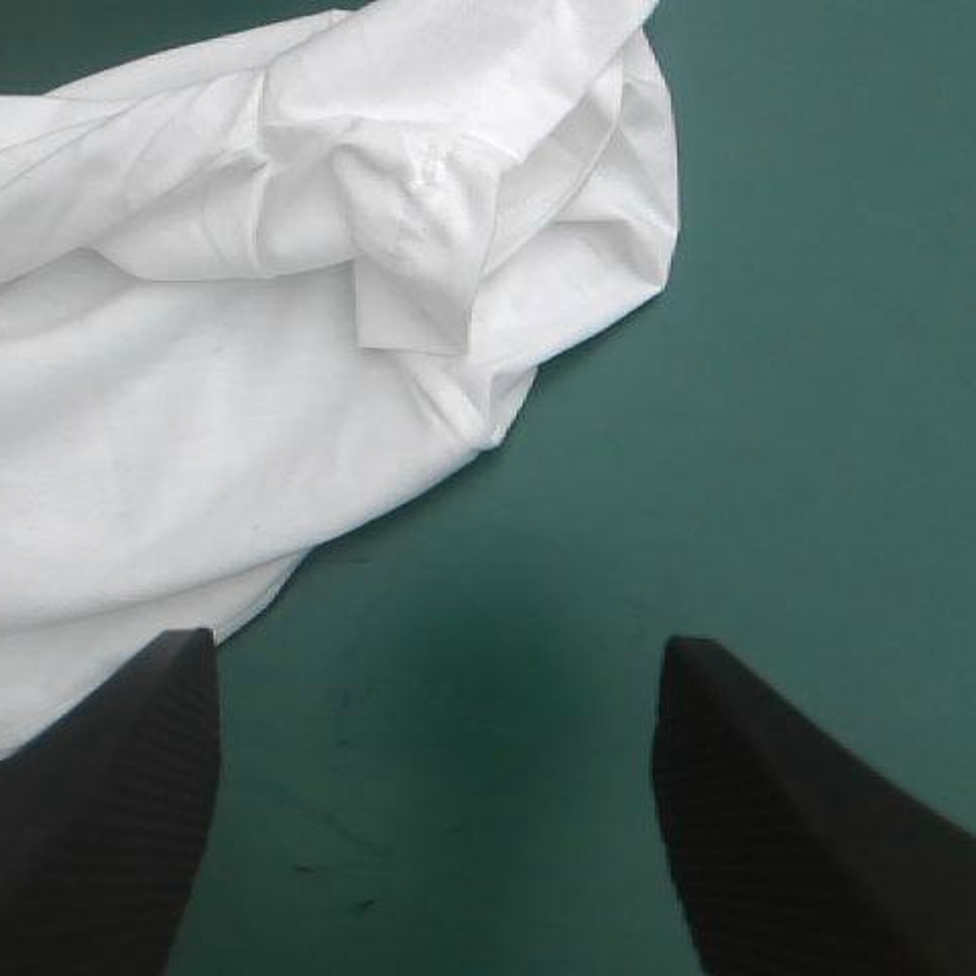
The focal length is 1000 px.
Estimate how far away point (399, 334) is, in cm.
28.0
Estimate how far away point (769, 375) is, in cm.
29.3
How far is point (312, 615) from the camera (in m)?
0.289
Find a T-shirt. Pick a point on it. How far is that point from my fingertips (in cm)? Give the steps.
Where the fingertips would meet: at (437, 704), depth ≈ 12.2 cm
T-shirt: at (125, 407), depth ≈ 29.7 cm
Ahead = object depth - fingertip depth = 29.7 - 12.2 = 17.5 cm
Right of the fingertips ≈ -9.0 cm
Down from the fingertips ≈ -4.2 cm
Total distance = √(ahead² + right² + down²) = √(17.5² + (-9.0)² + (-4.2)²) = 20.1 cm
